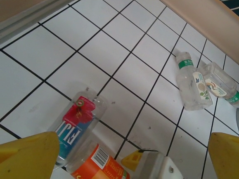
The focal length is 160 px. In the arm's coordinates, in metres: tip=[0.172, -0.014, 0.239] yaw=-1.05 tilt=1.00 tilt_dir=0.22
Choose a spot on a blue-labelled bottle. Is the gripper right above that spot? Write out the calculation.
Blue-labelled bottle: at (76, 130)
Where the gripper would land: (81, 154)
Error right in the image ≈ -0.012 m
Error up in the image ≈ 0.036 m
Image right, in the arm's axes = (cos(yaw), sin(yaw)) = (cos(-1.05), sin(-1.05)) = (0.498, -0.867)
Image up, in the arm's axes = (-sin(yaw), cos(yaw)) = (0.867, 0.498)
Move = error right × image right + error up × image up = -0.012 × (0.498, -0.867) + 0.036 × (0.867, 0.498) = (0.025, 0.028) m
Goal = tip + move = (0.172, -0.014) + (0.025, 0.028) = (0.197, 0.014) m
Length of the move = √(0.025² + 0.028²) = 0.038 m
Lined up (within 0.02 m)? 0.038 ≥ 0.02, so no
